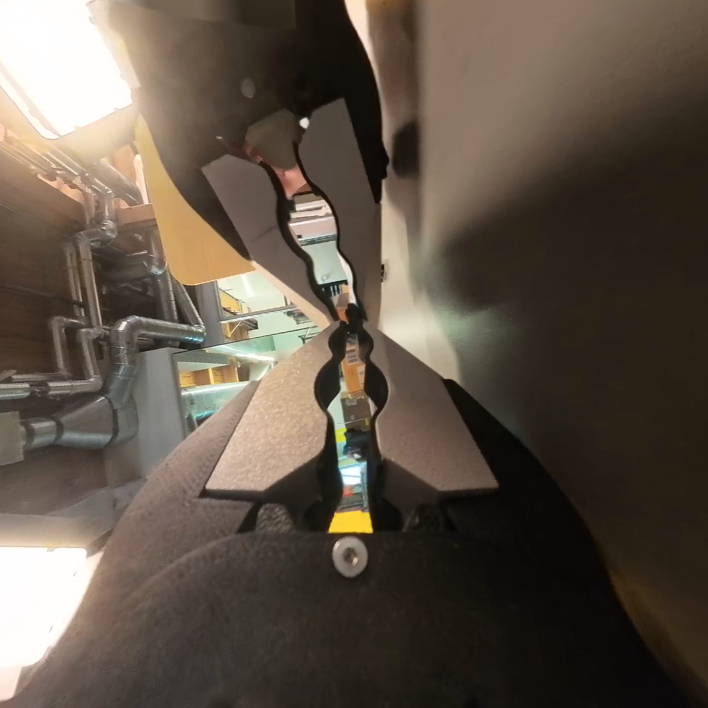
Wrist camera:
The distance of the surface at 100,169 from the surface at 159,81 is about 366 cm.
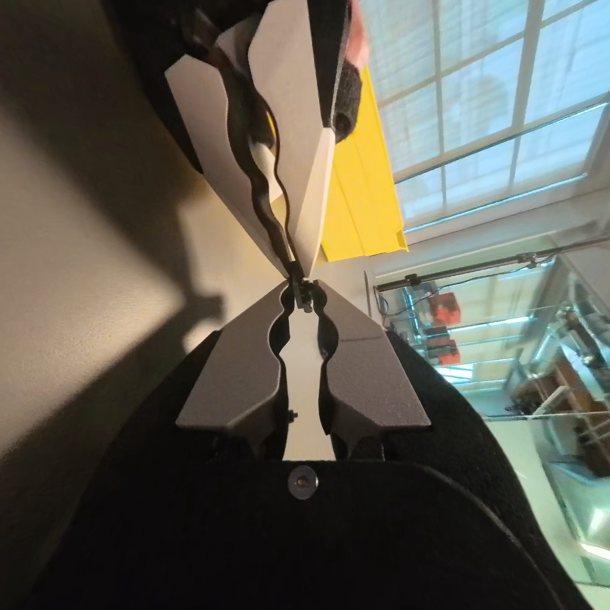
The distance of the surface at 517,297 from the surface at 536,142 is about 273 cm.
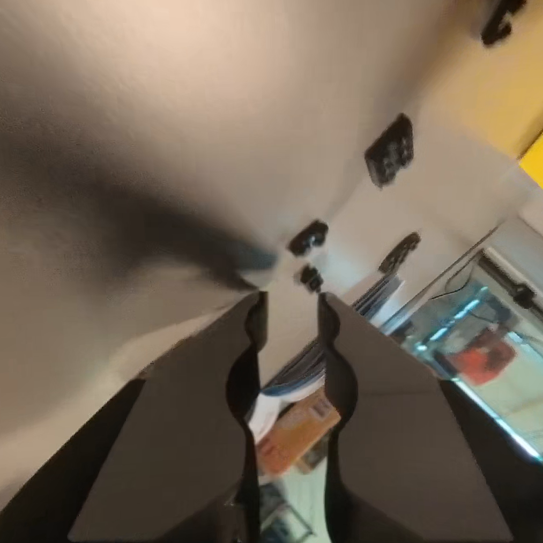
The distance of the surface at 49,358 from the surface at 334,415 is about 40 cm.
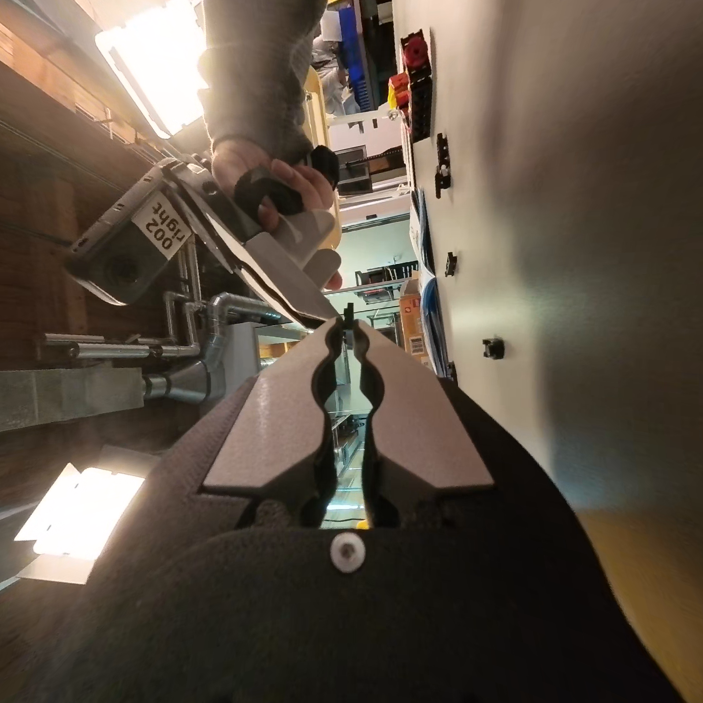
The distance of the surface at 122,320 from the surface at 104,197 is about 104 cm.
